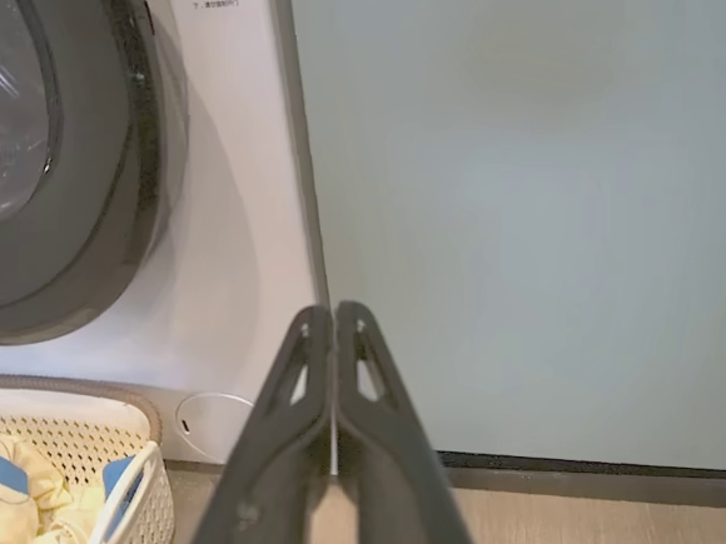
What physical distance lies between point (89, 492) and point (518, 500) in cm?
45.2

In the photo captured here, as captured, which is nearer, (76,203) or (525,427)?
(76,203)

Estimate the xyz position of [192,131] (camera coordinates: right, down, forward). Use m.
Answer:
(-0.120, -0.098, 0.420)

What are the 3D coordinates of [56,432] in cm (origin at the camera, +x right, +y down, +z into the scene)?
(-32.1, 16.9, 63.3)

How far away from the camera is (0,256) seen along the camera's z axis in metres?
0.482

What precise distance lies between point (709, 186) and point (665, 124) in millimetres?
57

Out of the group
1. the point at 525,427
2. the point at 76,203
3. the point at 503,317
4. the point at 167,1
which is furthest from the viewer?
the point at 525,427

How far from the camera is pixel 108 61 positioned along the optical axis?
35.8cm

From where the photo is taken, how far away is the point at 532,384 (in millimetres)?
522

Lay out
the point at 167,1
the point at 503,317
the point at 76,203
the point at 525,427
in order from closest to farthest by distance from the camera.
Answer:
the point at 167,1
the point at 76,203
the point at 503,317
the point at 525,427

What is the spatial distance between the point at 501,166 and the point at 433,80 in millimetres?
75

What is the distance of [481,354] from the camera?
0.509 meters

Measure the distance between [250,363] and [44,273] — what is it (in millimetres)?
190

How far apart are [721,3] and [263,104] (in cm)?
27.6

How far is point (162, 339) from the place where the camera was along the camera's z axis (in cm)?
55.2

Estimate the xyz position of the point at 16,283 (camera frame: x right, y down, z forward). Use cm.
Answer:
(-28.2, 1.0, 48.4)

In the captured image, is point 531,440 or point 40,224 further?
point 531,440

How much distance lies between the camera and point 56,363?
59.6 centimetres

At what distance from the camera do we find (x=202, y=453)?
2.119ft

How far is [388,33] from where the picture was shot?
36.4cm

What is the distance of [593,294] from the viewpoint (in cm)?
46.0

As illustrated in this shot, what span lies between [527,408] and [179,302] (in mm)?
313

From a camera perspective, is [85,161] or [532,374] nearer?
[85,161]
